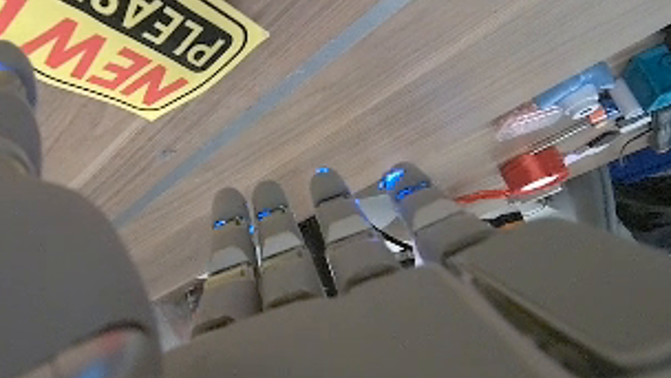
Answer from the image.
Judging by eye, the surface at (382, 129) is 18.5 in from the camera.
Between the surface at (557, 9) and the surface at (43, 96), the nearer to the camera turns out to be the surface at (43, 96).
Of the surface at (574, 100) and the surface at (250, 116), the one in front from the camera's view is the surface at (250, 116).
The camera's distance to the surface at (614, 217) comes out to 60.3 in.
